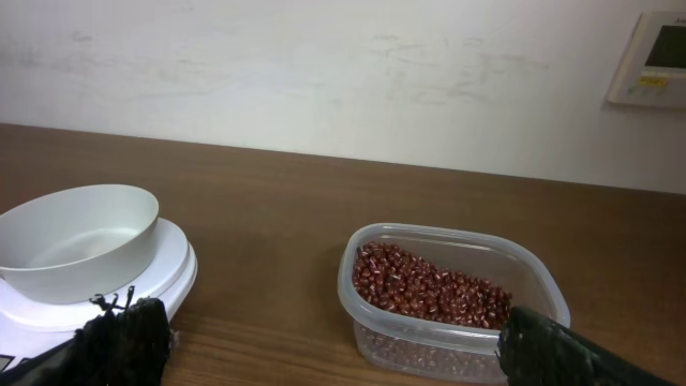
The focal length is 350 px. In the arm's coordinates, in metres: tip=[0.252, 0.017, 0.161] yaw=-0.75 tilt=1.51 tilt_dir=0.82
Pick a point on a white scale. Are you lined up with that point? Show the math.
White scale: pixel (39, 325)
Where the gripper would land, going straight down: below the image
Gap right in the image ≈ -0.213 m
Gap up in the image ≈ 0.104 m
Image right, in the arm's axes = (cos(yaw), sin(yaw)) = (cos(-0.75), sin(-0.75)) = (0.732, -0.682)
Image up, in the arm's axes = (-sin(yaw), cos(yaw)) = (0.682, 0.732)
Move = gap right × image right + gap up × image up = -0.213 × (0.732, -0.682) + 0.104 × (0.682, 0.732) = (-0.085, 0.221) m
Target = tip + move = (0.252, 0.017) + (-0.085, 0.221) = (0.167, 0.238) m
Distance to move = √((-0.085)² + 0.221²) = 0.237 m
Lined up (within 0.02 m)? 0.237 ≥ 0.02, so no
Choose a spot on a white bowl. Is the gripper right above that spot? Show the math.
White bowl: pixel (75, 235)
Where the gripper would land, going straight down: below the image
Gap right in the image ≈ -0.244 m
Gap up in the image ≈ 0.194 m
Image right, in the arm's axes = (cos(yaw), sin(yaw)) = (cos(-0.75), sin(-0.75)) = (0.732, -0.682)
Image up, in the arm's axes = (-sin(yaw), cos(yaw)) = (0.682, 0.732)
Move = gap right × image right + gap up × image up = -0.244 × (0.732, -0.682) + 0.194 × (0.682, 0.732) = (-0.046, 0.308) m
Target = tip + move = (0.252, 0.017) + (-0.046, 0.308) = (0.206, 0.325) m
Distance to move = √((-0.046)² + 0.308²) = 0.311 m
Lined up (within 0.02 m)? 0.311 ≥ 0.02, so no
